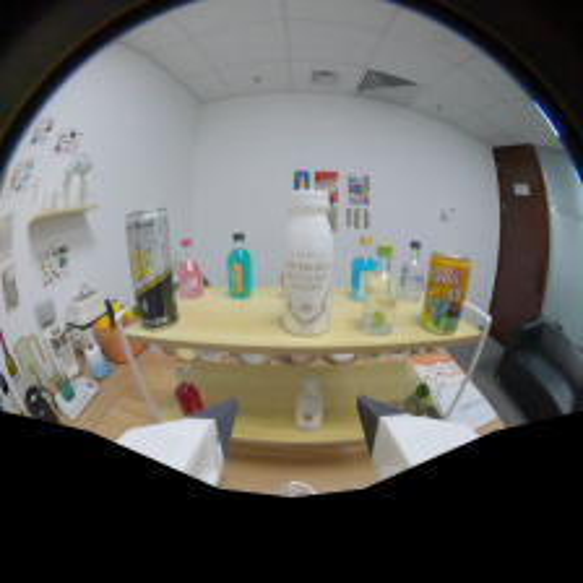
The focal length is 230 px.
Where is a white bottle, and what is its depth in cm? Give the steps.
Position in the image: (308, 256)
Endpoints: (308, 191), (308, 334)
Size in the image = 334 - 191 = 143 px
True size: about 14.5 cm
Depth = focal length * true size / size in the image = 230 * 14.5 / 143 = 23.3 cm
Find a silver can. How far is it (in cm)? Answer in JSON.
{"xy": [147, 232], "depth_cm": 20.5}
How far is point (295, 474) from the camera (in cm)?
34.3
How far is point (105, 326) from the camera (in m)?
0.598
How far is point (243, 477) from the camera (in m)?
0.329
